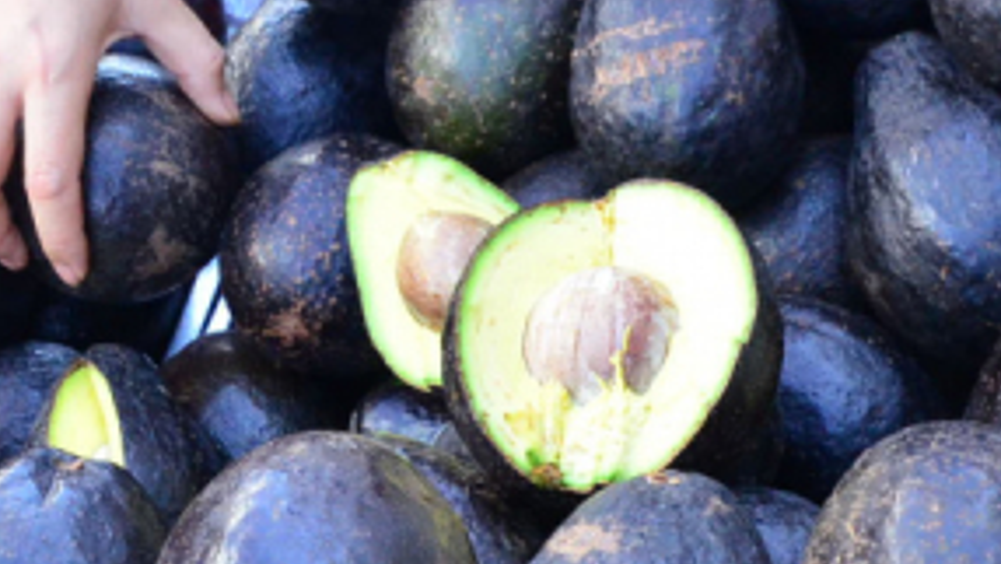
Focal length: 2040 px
Prompt: How wide does the hand have to open to take the avocado half with pit @ 614,341?
[A] 4 in
[B] 6 in
[C] 2 in
Response: A

